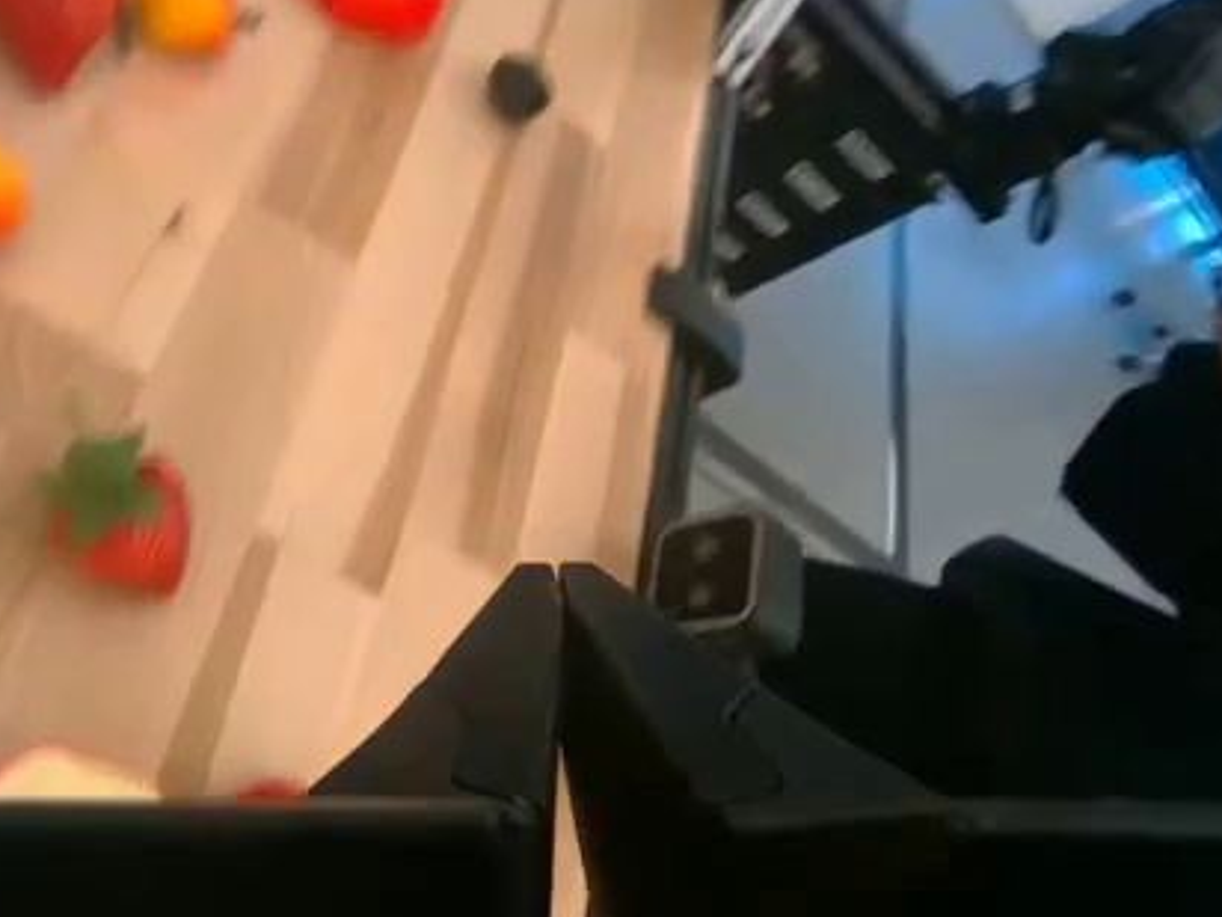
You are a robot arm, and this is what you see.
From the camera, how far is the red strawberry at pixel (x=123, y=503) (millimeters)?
~209 mm.
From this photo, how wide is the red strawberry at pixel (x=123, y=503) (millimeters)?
~28 mm.
